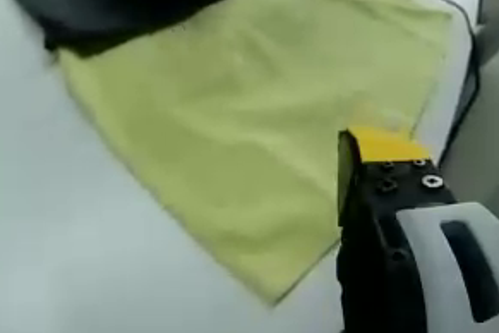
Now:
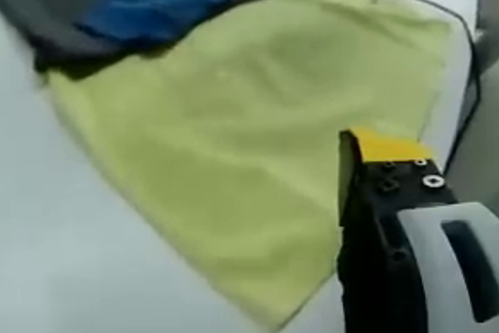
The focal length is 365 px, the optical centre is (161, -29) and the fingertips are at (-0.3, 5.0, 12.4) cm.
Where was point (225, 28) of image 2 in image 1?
[229, 12]
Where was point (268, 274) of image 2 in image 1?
[268, 247]
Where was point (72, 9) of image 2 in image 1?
out of view
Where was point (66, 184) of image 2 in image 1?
[73, 160]
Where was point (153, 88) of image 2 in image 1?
[159, 67]
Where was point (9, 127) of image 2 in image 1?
[19, 107]
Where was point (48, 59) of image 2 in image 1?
[58, 37]
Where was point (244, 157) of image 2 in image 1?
[246, 134]
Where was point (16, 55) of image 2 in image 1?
[26, 36]
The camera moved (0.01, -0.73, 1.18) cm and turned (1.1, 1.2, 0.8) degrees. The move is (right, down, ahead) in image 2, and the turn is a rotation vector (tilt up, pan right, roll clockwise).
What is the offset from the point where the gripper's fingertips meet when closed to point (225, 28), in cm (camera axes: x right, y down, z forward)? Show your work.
Same point in image 1: (229, 12)
Lens distortion: small
Corrected for the turn = (229, 12) rotated by (-1.1, -1.2, -0.8) degrees = (222, 18)
Shift in y = 18 - 28 = -10 px
Pixels from centre = 18 - (-29) = 47 px
Depth = (focal length * move down - pixels from centre * move ahead) / shift = (365 * (-0.73) - 47 * 1.18) / (-10) = (-266.45 - 55.46) / (-10) = -321.91 / (-10) = 32.2 cm
Right of the camera: about 5.8 cm
Down from the camera: about 5.1 cm
Offset = (right, down, depth) - fingertips = (5.8, 5.1, 32.2) - (-0.3, 5.0, 12.4) = (6.1, 0.1, 19.8) cm
Between the fingers? no
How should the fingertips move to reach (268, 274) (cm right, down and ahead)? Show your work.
Same point in image 1: (268, 247)
Lens distortion: too large to triangulate
Depth: about 13.8 cm
Right of the camera: about 5.7 cm
Down from the camera: about 16.2 cm
Offset = (right, down, depth) - fingertips = (5.7, 16.2, 13.8) - (-0.3, 5.0, 12.4) = (6.0, 11.2, 1.4) cm
Between the fingers? no
